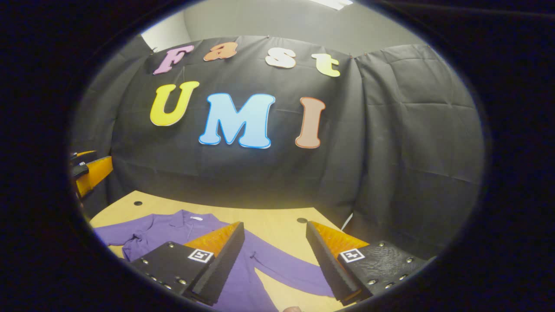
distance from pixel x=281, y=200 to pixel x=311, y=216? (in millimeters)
It comes to 189 mm.
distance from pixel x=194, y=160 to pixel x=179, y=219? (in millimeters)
It comes to 329 mm.
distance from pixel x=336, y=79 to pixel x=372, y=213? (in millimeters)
It comes to 954 mm.
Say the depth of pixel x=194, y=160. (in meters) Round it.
Somewhere near 0.59 m.
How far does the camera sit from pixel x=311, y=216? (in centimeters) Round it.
The camera is 65 cm from pixel x=311, y=216.
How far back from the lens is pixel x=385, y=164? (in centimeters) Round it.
It's about 58 cm away.
